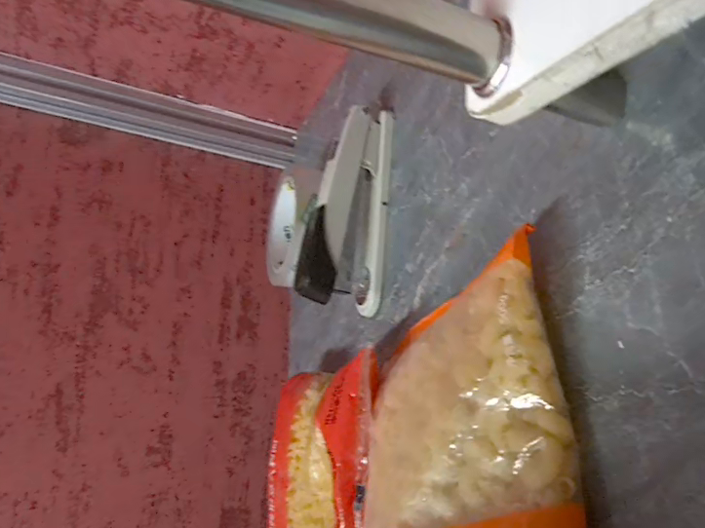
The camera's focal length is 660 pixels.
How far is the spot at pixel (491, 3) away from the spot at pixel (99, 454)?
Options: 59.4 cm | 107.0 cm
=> 59.4 cm
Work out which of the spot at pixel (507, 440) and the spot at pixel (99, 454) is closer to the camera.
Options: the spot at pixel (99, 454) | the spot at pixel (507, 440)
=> the spot at pixel (507, 440)
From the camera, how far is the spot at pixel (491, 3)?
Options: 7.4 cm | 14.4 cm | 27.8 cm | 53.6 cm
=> 27.8 cm
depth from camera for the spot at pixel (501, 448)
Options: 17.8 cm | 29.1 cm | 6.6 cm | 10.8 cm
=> 29.1 cm
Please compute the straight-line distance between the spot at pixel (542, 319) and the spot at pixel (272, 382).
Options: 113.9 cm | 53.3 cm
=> 53.3 cm
